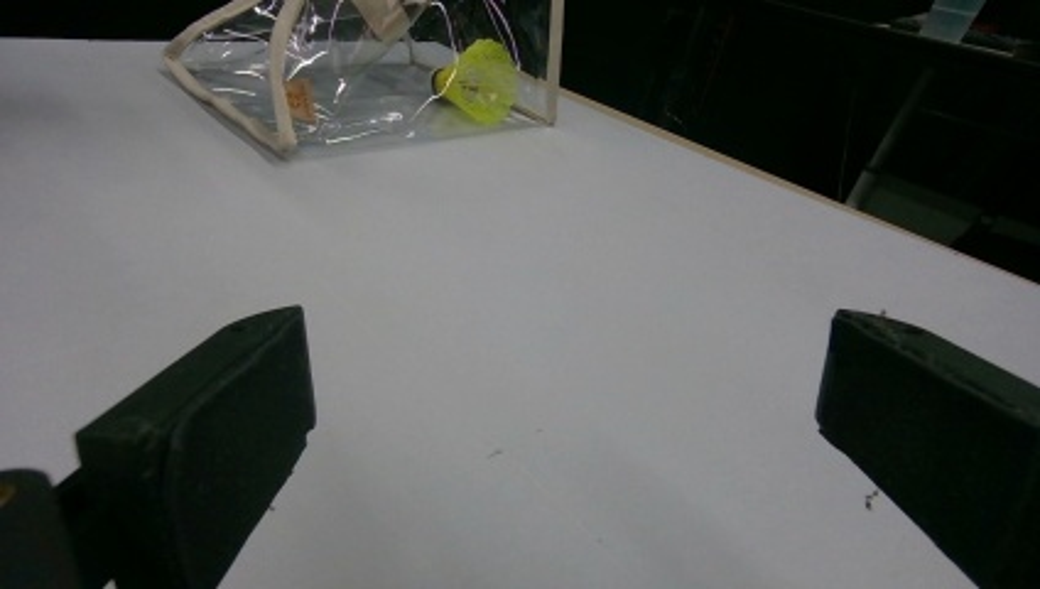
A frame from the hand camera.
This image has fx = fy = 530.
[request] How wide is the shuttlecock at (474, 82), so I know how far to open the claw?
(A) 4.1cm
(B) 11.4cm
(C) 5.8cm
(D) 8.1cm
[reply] (C) 5.8cm
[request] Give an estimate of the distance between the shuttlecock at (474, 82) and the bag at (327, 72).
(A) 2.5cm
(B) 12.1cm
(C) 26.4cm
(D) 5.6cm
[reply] (B) 12.1cm
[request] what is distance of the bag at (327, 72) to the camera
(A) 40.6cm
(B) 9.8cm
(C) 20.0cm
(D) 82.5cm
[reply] (A) 40.6cm
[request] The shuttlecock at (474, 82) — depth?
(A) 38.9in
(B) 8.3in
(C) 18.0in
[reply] (C) 18.0in
